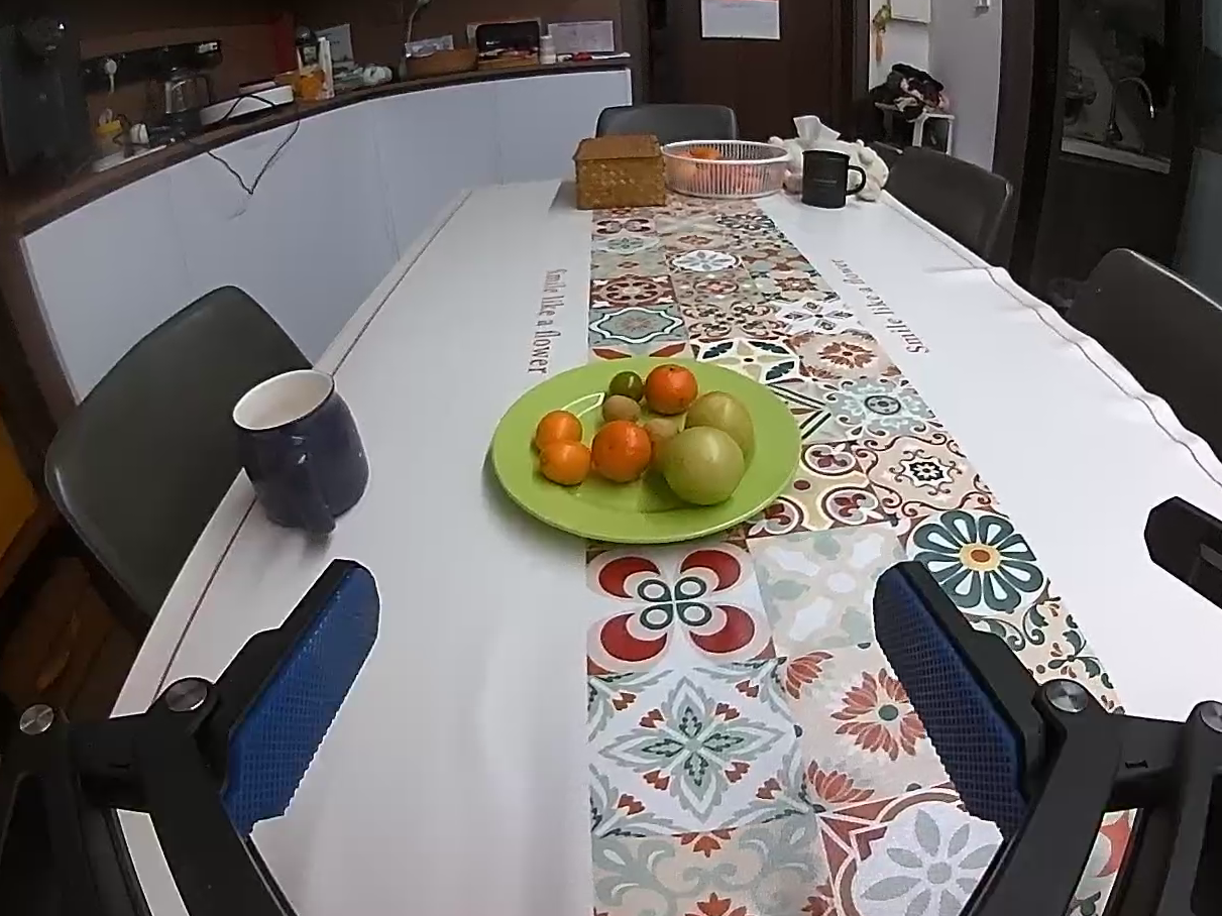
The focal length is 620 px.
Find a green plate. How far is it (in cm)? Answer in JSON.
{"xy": [595, 509], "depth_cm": 38.5}
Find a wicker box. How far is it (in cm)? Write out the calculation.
Position in the image: (619, 168)
Edges: (575, 173), (663, 170)
Span in pixels = sqrt((663 - 575)**2 + (173 - 170)**2) = 88 px
Real span ~ 15.2 cm
Depth = focal length * real span / span in pixels = 620 * 15.2 / 88 = 107.1 cm
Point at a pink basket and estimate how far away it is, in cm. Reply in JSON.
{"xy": [731, 168], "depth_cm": 104.6}
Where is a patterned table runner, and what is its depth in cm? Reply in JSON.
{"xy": [786, 846], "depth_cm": 20.6}
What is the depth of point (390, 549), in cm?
37.5
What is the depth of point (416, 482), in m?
0.433
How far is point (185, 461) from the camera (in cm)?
43.0
